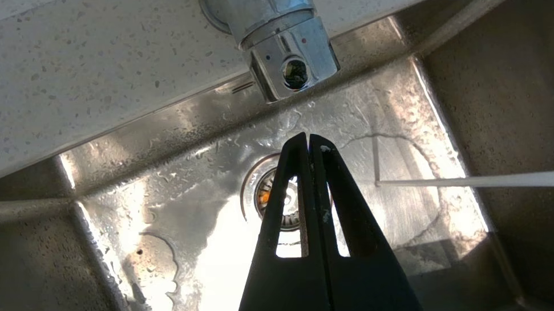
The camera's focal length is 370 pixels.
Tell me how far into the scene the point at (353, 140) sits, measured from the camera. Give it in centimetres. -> approx. 41.6 cm
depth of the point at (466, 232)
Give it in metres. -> approx. 0.445 m
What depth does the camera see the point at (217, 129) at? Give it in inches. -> approx. 15.5 in
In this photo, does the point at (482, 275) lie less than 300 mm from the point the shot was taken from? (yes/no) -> no
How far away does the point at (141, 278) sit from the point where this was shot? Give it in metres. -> approx. 0.379 m
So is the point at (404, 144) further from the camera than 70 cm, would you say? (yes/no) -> no
